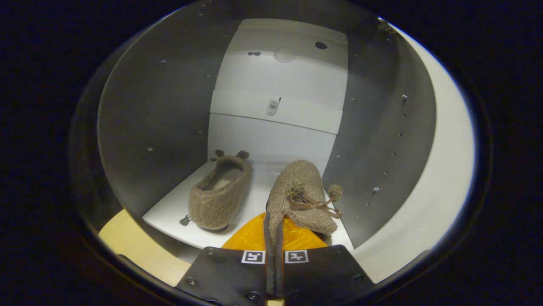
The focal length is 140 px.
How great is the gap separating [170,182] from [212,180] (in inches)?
3.58

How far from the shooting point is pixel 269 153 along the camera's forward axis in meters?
0.36

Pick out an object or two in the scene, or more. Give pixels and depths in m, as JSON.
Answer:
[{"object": "white bottom shelf", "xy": [169, 210], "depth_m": 0.161}, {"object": "white back panel", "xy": [275, 140], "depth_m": 0.345}, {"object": "open shoe cabinet", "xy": [271, 85], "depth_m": 0.296}]

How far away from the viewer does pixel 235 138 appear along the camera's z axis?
1.139 feet

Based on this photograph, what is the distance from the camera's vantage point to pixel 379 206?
0.13m

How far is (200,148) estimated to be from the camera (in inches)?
12.40

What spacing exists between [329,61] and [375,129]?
262 millimetres

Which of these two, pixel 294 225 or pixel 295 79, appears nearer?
pixel 294 225

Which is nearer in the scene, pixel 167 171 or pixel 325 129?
pixel 167 171

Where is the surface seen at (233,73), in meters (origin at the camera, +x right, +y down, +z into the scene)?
(-0.108, -0.252, 0.284)

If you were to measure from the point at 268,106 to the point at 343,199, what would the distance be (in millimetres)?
288

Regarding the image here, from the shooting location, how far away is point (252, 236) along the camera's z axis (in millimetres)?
92

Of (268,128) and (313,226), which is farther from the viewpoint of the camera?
(268,128)

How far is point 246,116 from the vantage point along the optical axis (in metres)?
0.32

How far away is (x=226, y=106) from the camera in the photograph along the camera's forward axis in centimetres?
31.5

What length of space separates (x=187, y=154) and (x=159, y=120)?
122 mm

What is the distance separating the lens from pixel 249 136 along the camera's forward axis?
344mm

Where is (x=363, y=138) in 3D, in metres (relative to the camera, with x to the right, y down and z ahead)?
(0.157, -0.041, 0.209)
